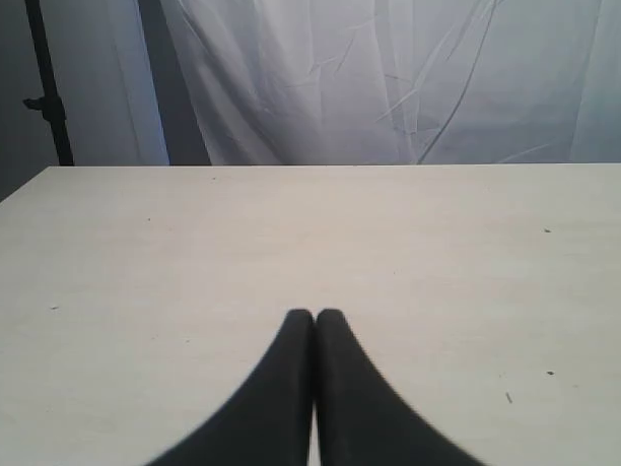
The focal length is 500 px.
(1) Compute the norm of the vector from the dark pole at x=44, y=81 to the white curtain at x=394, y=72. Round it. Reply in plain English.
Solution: Looks like 51 centimetres.
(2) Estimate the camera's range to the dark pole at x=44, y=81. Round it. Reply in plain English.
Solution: 72 centimetres from the camera.
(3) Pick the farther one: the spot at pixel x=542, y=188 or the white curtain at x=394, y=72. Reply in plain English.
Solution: The white curtain at x=394, y=72 is more distant.
